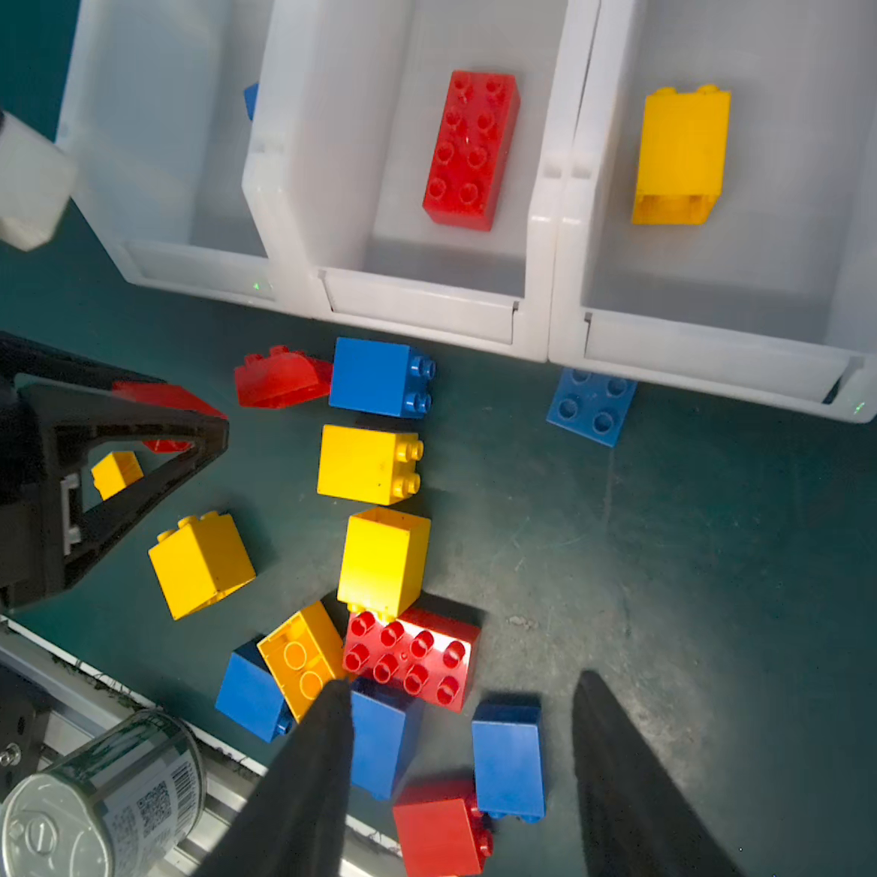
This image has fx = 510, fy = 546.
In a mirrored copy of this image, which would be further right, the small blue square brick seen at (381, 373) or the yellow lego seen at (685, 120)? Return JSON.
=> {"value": "the small blue square brick"}
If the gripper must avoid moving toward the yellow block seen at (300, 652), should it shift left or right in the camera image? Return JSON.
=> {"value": "right"}
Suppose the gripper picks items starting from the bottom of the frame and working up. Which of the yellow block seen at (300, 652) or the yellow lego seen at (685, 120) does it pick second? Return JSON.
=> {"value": "the yellow lego"}
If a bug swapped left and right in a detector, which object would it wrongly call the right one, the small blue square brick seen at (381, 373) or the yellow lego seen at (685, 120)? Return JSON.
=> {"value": "the small blue square brick"}
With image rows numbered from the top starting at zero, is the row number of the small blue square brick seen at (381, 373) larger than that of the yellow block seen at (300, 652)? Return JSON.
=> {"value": "no"}
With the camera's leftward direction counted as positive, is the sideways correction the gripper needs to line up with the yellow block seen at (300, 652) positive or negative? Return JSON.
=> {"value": "positive"}
